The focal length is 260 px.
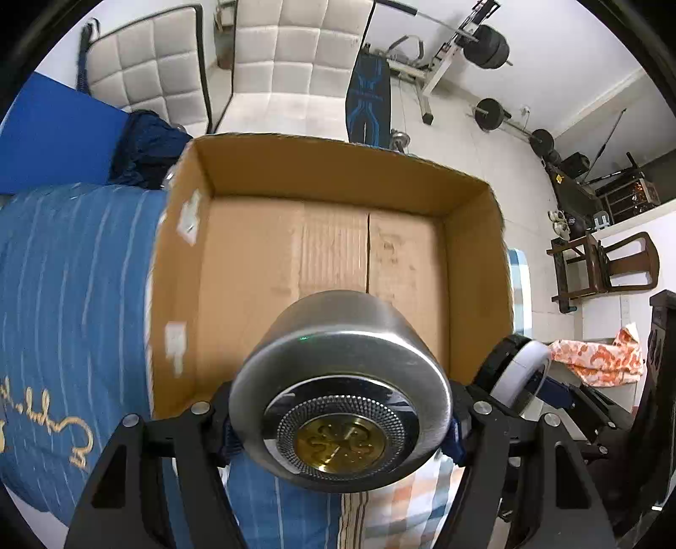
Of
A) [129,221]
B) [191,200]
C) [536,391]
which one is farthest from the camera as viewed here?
[129,221]

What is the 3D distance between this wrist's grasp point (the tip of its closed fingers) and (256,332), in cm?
16.7

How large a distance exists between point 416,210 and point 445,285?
11.0 centimetres

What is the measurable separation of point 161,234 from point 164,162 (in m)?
0.583

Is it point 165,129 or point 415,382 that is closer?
point 415,382

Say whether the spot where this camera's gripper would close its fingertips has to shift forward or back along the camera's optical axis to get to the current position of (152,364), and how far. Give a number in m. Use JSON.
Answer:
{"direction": "forward", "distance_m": 0.024}

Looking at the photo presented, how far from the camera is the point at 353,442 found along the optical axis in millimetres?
73

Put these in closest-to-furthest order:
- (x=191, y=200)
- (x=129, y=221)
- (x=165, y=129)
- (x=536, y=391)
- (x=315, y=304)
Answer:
(x=315, y=304)
(x=536, y=391)
(x=191, y=200)
(x=129, y=221)
(x=165, y=129)

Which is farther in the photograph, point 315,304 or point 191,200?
point 191,200

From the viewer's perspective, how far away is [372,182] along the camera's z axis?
0.900 feet

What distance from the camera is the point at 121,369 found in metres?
0.222

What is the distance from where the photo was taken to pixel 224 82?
0.581 meters

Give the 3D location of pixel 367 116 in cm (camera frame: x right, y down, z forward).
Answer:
(13.9, -83.8, 108.0)

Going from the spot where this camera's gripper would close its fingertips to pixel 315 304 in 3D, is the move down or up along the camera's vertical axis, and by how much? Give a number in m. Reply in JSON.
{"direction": "up", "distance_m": 0.028}

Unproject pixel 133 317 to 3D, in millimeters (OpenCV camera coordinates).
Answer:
(-245, 37, 237)

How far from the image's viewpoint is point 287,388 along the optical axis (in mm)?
70

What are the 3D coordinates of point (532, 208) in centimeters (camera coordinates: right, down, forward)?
(149.9, -60.1, 153.6)

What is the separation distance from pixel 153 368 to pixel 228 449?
0.444ft

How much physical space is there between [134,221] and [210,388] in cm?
23.3

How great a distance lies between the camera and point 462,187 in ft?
0.882

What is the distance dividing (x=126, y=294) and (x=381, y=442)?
322 millimetres

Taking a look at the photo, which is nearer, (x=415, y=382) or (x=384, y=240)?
(x=415, y=382)

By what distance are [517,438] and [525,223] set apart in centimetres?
196.1

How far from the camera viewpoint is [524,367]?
0.393ft

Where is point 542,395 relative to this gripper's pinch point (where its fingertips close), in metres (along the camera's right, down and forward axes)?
(0.149, 0.045, 0.004)

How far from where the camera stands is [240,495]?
0.230 m

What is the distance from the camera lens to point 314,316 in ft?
0.267
